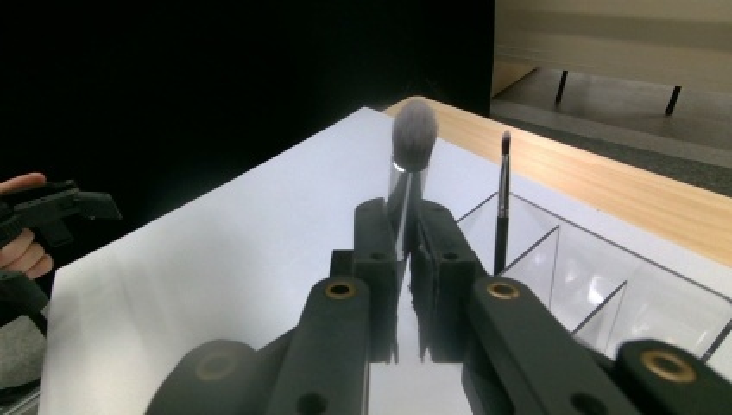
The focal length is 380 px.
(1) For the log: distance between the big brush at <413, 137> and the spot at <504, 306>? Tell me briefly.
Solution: The distance is about 0.038 meters.
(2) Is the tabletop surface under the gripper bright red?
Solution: No, it's white.
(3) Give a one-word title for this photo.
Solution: Brushes
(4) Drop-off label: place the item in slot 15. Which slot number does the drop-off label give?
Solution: The label gives slot 15.
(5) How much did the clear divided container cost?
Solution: Can't tell from the photo.
